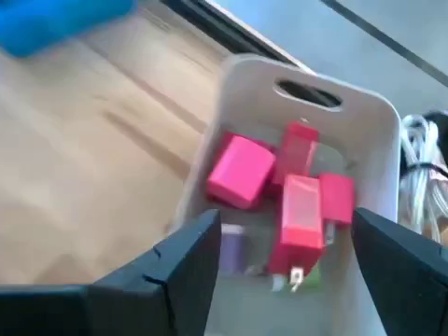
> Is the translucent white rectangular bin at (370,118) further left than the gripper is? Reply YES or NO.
NO
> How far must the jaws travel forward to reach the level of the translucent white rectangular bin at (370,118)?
Close to 5.6 in.
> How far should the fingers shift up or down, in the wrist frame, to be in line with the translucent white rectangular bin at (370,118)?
Just 0.4 in up.
